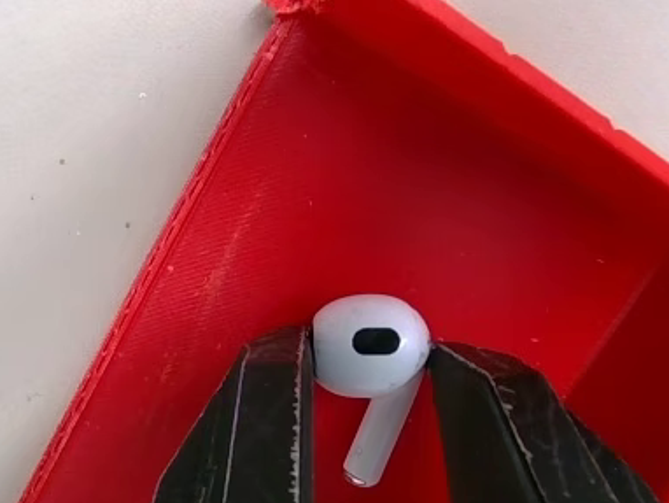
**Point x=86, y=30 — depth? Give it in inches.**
3.8 inches.

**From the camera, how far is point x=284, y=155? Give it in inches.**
3.9 inches.

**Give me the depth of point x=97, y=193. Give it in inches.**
3.9 inches.

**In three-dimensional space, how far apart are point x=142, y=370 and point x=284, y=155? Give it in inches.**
1.5 inches.

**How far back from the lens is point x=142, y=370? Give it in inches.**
4.0 inches.

